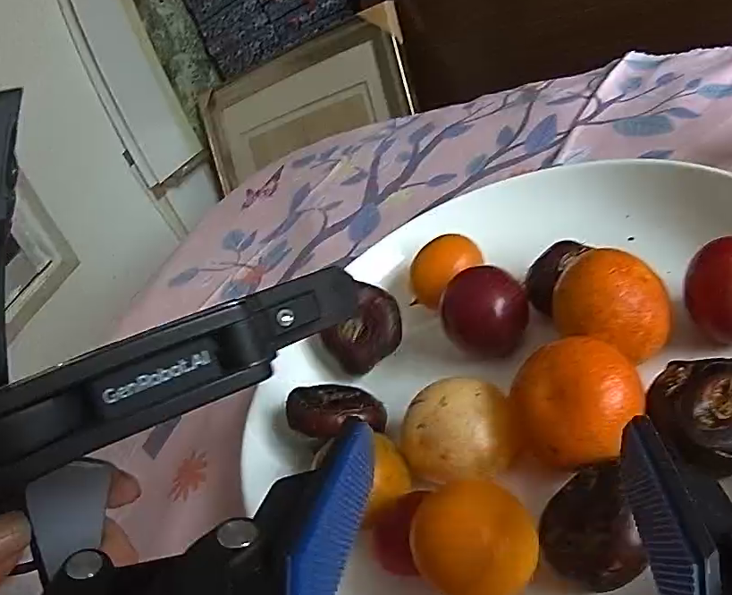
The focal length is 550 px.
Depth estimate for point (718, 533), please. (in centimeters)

Point (718, 533) sits about 6.6 cm away.

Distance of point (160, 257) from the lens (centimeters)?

144.1 cm.

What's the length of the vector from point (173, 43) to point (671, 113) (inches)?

About 58.0 in apart.

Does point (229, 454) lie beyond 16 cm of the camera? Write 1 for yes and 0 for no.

1

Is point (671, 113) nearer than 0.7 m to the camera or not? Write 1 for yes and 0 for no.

1

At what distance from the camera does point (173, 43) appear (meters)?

Somewhere near 1.421 m.

